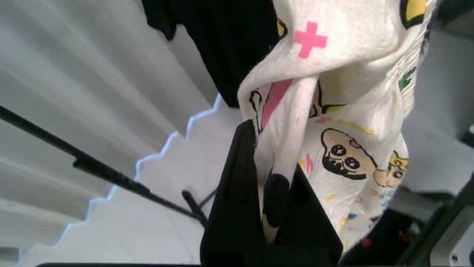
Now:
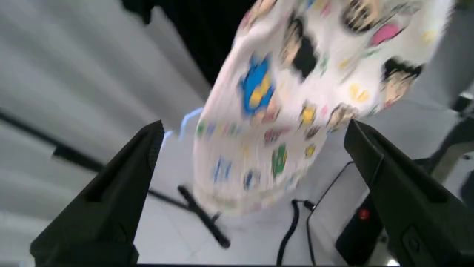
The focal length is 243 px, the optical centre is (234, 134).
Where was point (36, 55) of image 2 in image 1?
[57, 56]
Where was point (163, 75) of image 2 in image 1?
[176, 80]
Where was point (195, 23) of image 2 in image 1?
[218, 41]
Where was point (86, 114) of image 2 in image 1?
[98, 114]
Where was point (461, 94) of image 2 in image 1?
[470, 129]
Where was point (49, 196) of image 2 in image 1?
[56, 190]
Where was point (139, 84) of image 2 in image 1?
[152, 88]
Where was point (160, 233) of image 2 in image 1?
[161, 235]
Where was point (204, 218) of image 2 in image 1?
[206, 225]
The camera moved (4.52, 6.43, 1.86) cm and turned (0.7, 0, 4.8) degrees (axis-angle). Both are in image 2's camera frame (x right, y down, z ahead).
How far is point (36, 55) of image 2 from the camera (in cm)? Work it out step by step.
Match in image 1: (57, 56)
Lens distortion: small
Corrected for the turn = (57, 56) rotated by (-0.7, 0, -4.8) degrees = (52, 74)
Parallax in y = 74 - 55 = 19 px
Pixels from centre = 74 - 134 = -60 px
Depth = (focal length * move down - pixels from centre * move ahead) / parallax = (243 * 6.43 - (-60) * 1.86) / 19 = (1562.49 - (-111.6)) / 19 = 1674.09 / 19 = 88.1 cm
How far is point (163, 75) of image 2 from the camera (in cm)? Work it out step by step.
Match in image 1: (176, 80)
Lens distortion: small
Corrected for the turn = (176, 80) rotated by (-0.7, 0, -4.8) degrees = (172, 88)
Parallax in y = 88 - 75 = 13 px
Pixels from centre = 88 - 134 = -46 px
Depth = (focal length * move down - pixels from centre * move ahead) / parallax = (243 * 6.43 - (-46) * 1.86) / 13 = (1562.49 - (-85.56)) / 13 = 1648.05 / 13 = 126.8 cm
